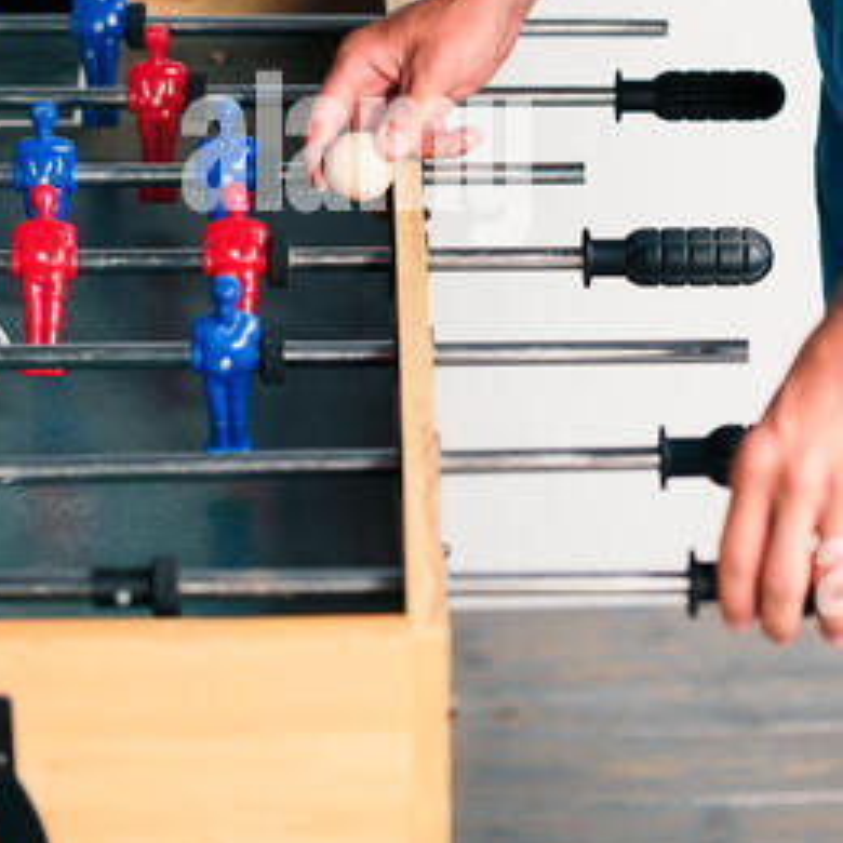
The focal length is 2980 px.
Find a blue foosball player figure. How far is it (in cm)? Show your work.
Location: (228, 364)
Edge pixels: (225, 277), (228, 449)
Size in pixels = √((228 − 225)² + (449 − 277)²) = 172 px
Actual size ≈ 8.8 cm
Depth = focal length × actual size ÷ size in pixels = 2980 × 8.8 ÷ 172 = 152.5 cm
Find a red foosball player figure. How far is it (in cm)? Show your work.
Location: (43, 270)
Edge pixels: (43, 374), (47, 183)
Size in pixels = √((47 − 43)² + (374 − 183)²) = 191 px
Actual size ≈ 10.4 cm
Depth = focal length × actual size ÷ size in pixels = 2980 × 10.4 ÷ 191 = 162.3 cm
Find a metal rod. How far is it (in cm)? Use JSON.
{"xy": [345, 355], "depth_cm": 156.2}
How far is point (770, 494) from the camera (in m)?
1.35
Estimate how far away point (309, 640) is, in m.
1.31
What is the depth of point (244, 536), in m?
1.53
